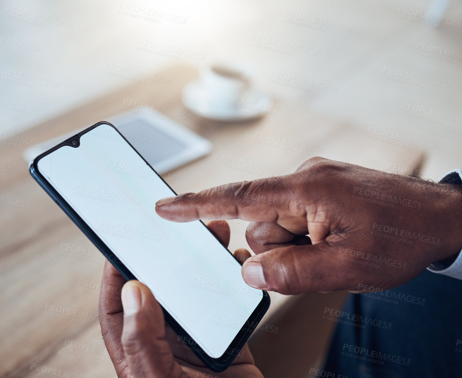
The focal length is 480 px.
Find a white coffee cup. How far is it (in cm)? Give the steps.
Location: (224, 83)
Edge pixels: (201, 86), (250, 79)
Size in the image = sqrt((250 - 201)**2 + (86 - 79)**2) = 49 px
Real size ~ 8.0 cm
Distance from the camera = focal length * real size / size in the image = 480 * 8.0 / 49 = 78.4 cm
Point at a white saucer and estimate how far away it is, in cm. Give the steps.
Location: (223, 111)
Edge pixels: (181, 98), (267, 110)
Size in the image = sqrt((267 - 181)**2 + (110 - 98)**2) = 87 px
Real size ~ 14.4 cm
Distance from the camera = focal length * real size / size in the image = 480 * 14.4 / 87 = 79.4 cm
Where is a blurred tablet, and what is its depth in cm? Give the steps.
Location: (149, 141)
Edge pixels: (24, 150), (211, 144)
Size in the image = sqrt((211 - 24)**2 + (150 - 144)**2) = 187 px
Real size ~ 28.3 cm
Distance from the camera = focal length * real size / size in the image = 480 * 28.3 / 187 = 72.6 cm
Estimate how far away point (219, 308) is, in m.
0.525
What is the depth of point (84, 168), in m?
0.523
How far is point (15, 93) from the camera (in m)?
0.793
